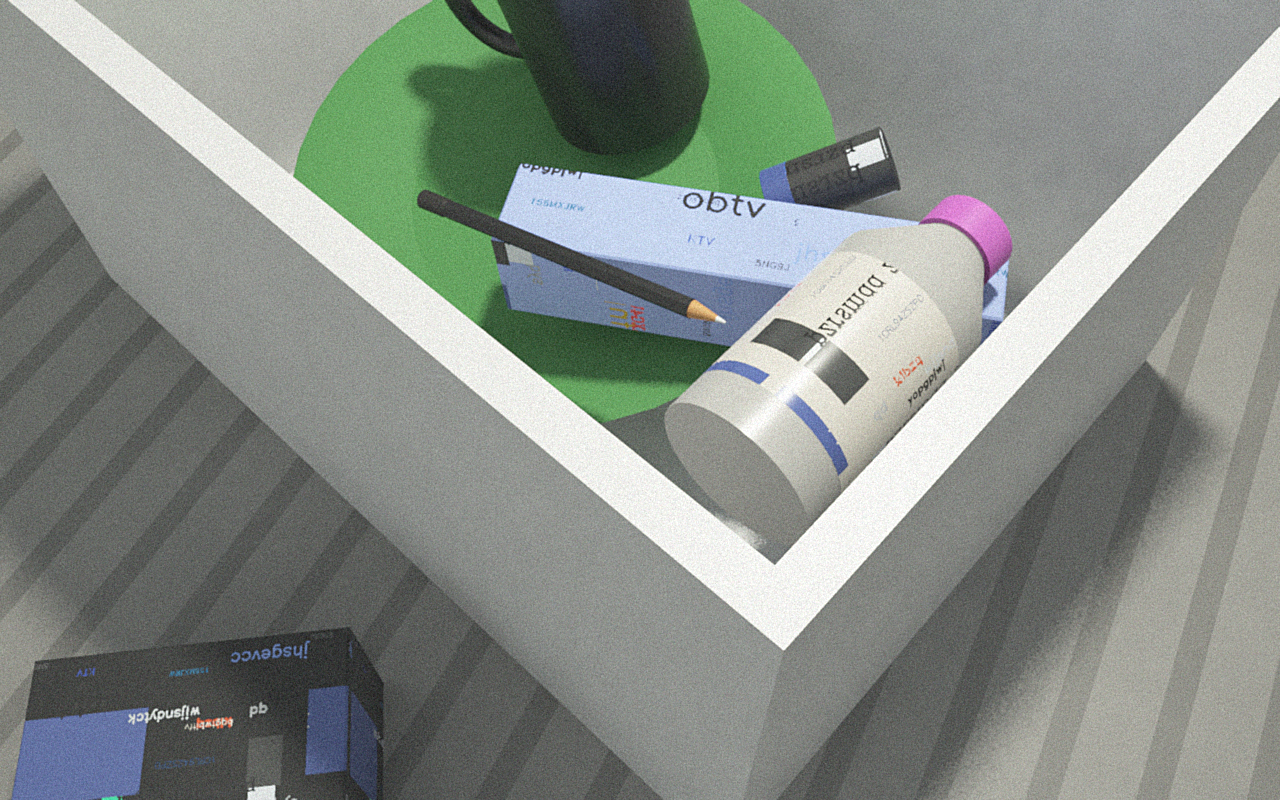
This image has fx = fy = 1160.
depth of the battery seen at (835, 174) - 44.6 cm
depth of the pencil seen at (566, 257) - 40.4 cm
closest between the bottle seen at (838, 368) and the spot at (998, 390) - the spot at (998, 390)
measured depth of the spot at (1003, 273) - 40.2 cm
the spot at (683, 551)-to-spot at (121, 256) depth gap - 25.8 cm
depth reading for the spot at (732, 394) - 33.0 cm
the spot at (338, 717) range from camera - 39.1 cm
